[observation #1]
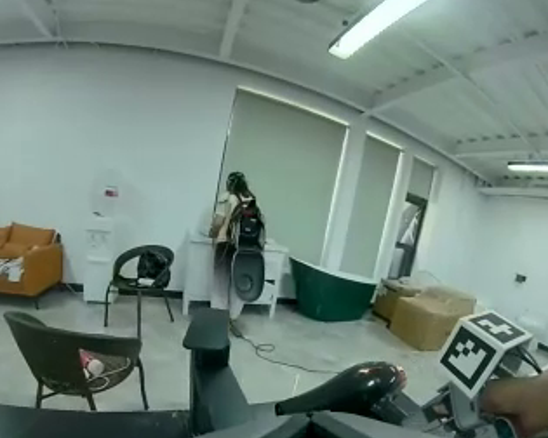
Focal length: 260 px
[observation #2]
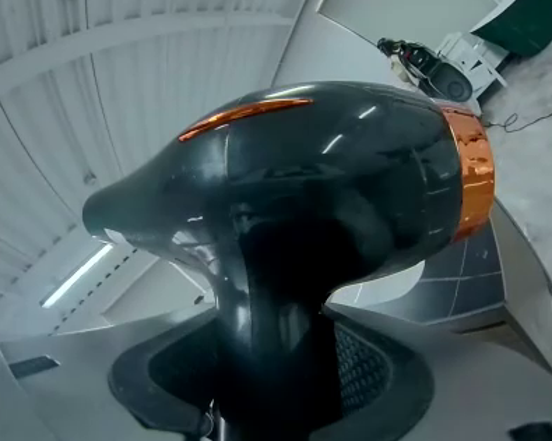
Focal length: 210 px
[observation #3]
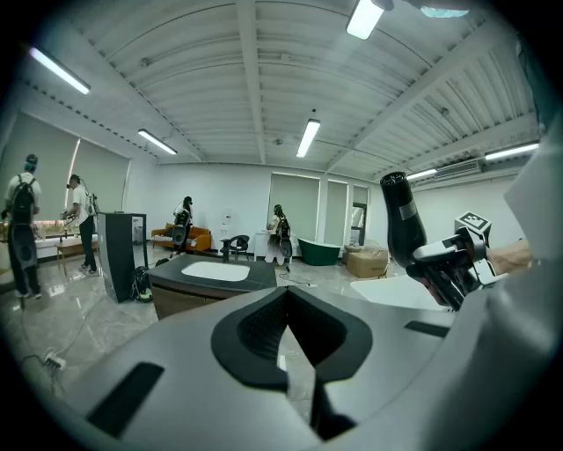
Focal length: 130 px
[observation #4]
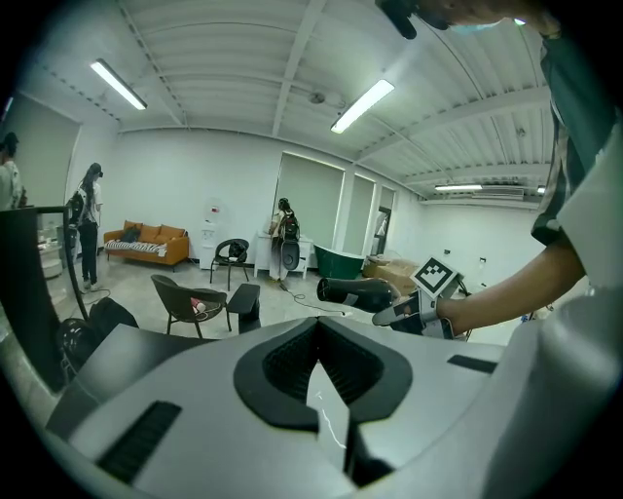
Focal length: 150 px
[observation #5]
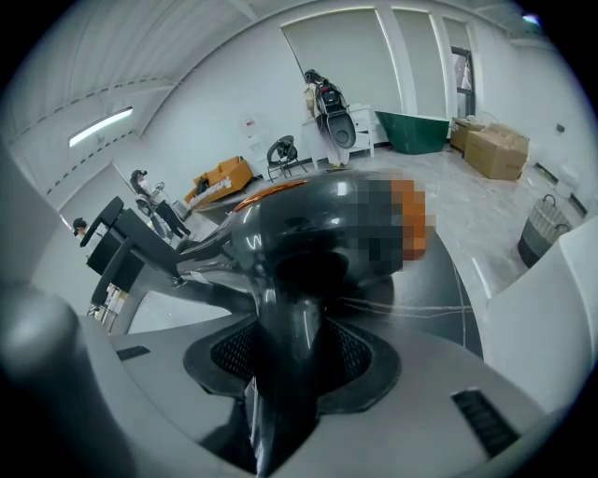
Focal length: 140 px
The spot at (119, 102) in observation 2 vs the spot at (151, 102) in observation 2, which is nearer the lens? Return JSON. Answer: {"estimate": "spot at (119, 102) in observation 2"}
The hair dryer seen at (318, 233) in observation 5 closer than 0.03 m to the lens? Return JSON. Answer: {"estimate": false}
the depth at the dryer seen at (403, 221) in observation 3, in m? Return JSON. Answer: {"estimate_m": 0.2}
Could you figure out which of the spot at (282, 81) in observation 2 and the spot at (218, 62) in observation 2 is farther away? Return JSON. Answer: {"estimate": "spot at (282, 81) in observation 2"}
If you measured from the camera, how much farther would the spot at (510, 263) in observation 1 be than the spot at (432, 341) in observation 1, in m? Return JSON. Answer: {"estimate_m": 1.2}
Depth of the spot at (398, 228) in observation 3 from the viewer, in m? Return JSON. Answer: {"estimate_m": 0.2}
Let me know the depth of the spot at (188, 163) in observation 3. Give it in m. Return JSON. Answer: {"estimate_m": 3.5}
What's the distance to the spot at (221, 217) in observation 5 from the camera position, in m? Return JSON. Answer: {"estimate_m": 0.8}
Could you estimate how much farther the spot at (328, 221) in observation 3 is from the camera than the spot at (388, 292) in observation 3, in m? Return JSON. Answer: {"estimate_m": 3.0}
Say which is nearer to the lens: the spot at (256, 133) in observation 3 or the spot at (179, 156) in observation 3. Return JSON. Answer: {"estimate": "spot at (256, 133) in observation 3"}
